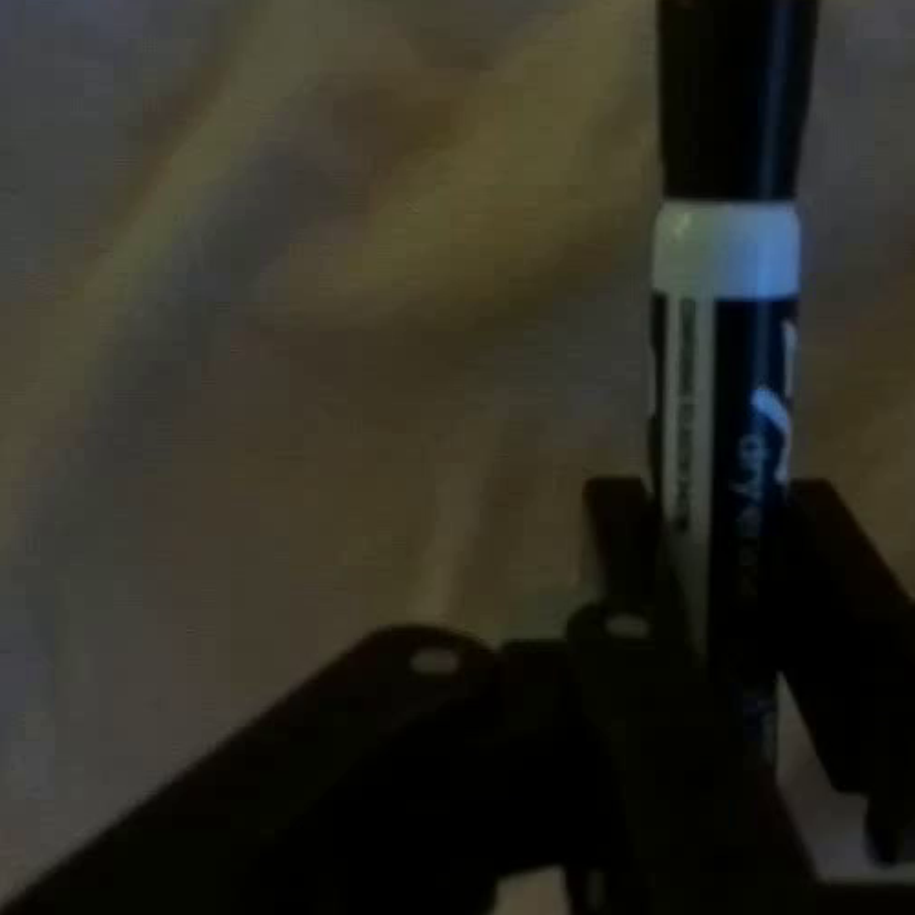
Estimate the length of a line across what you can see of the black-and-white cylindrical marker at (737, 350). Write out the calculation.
Actual size ≈ 1.6 cm
Opposite edges: (652, 345), (795, 354)
Apparent size = √((795 − 652)² + (354 − 345)²) = 143 px
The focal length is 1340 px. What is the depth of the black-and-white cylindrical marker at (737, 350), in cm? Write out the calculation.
Depth = focal length × actual size / apparent size = 1340 × 1.6 / 143 = 15.0 cm
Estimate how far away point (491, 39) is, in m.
0.18
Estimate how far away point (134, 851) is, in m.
0.10
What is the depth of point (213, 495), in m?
0.21
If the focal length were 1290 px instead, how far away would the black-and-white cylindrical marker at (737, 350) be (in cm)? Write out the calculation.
Depth = focal length × actual size / apparent size = 1290 × 1.6 / 143 = 14.4 cm
